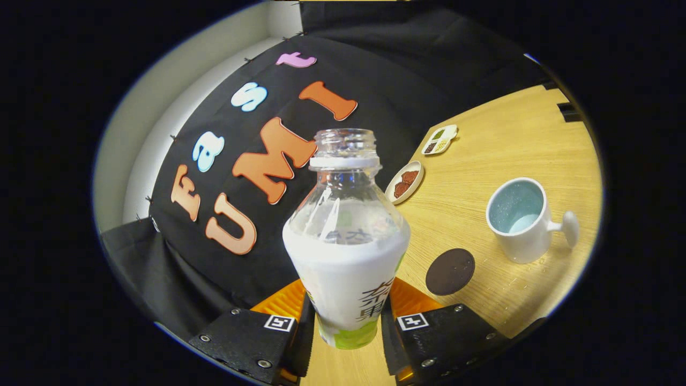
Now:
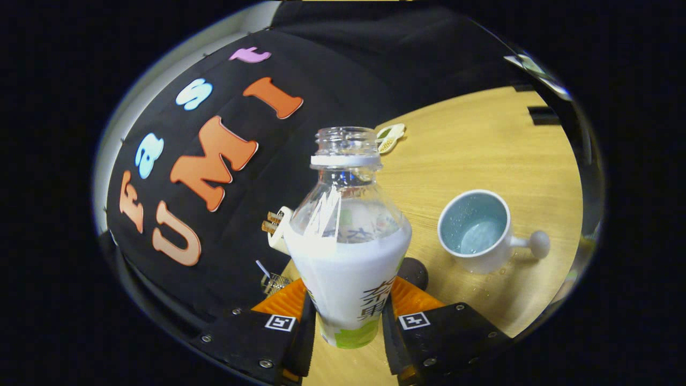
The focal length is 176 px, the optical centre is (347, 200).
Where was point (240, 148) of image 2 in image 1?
[302, 147]
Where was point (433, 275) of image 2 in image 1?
[479, 265]
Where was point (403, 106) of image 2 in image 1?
[454, 107]
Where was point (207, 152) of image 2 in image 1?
[269, 150]
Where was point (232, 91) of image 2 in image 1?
[288, 94]
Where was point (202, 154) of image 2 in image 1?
[265, 152]
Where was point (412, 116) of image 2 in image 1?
[463, 117]
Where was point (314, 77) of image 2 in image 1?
[365, 81]
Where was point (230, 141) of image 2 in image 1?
[292, 141]
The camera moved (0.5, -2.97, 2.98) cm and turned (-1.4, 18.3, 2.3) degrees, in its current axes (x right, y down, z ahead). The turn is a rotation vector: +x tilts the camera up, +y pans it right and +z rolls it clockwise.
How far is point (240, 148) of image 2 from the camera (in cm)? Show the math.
Same point in image 1: (302, 147)
Lens distortion: too large to triangulate
Estimated depth ≈ 57.4 cm
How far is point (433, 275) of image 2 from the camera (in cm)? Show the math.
Same point in image 1: (479, 265)
Lens distortion: too large to triangulate
Estimated depth ≈ 23.1 cm
